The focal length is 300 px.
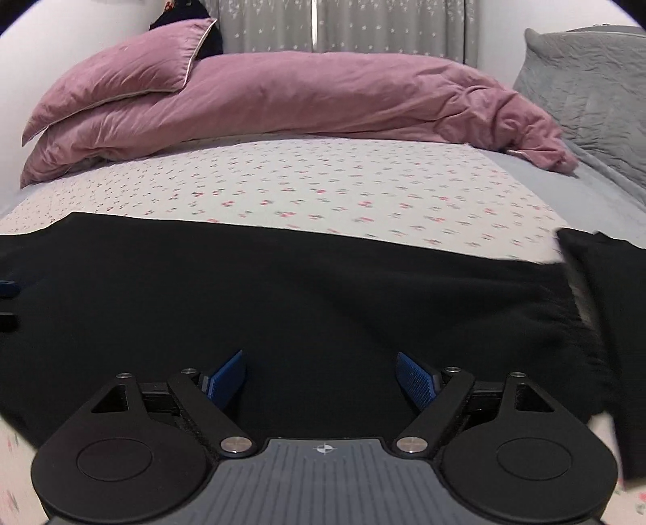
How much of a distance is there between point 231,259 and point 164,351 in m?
0.08

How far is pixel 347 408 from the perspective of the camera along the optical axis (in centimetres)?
11.7

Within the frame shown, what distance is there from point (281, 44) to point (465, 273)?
98.52 inches

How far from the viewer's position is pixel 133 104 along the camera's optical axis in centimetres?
55.5

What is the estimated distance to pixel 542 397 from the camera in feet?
0.21

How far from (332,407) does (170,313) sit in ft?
0.36

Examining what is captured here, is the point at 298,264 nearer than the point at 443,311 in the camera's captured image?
No

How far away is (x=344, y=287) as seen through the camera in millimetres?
166

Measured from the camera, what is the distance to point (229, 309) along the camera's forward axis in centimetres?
16.0

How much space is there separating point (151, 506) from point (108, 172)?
780 millimetres

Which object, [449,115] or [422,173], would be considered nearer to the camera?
[422,173]

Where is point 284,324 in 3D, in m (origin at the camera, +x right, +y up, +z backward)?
(-0.022, -0.019, -0.152)

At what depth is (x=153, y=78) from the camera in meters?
0.52

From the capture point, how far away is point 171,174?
0.47 meters

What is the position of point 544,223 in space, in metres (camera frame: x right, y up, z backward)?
(0.290, 0.085, -0.322)

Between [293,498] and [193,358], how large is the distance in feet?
0.38

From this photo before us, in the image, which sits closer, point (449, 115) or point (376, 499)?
point (376, 499)

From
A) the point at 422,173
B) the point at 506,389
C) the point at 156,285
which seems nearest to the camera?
the point at 506,389

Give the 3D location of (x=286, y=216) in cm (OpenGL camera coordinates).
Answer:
(-4.3, 7.3, -30.7)

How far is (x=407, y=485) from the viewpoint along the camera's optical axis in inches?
1.76

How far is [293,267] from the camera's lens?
182 mm

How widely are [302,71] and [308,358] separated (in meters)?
0.69

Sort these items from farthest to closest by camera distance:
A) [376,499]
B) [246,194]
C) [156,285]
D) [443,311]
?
1. [246,194]
2. [156,285]
3. [443,311]
4. [376,499]
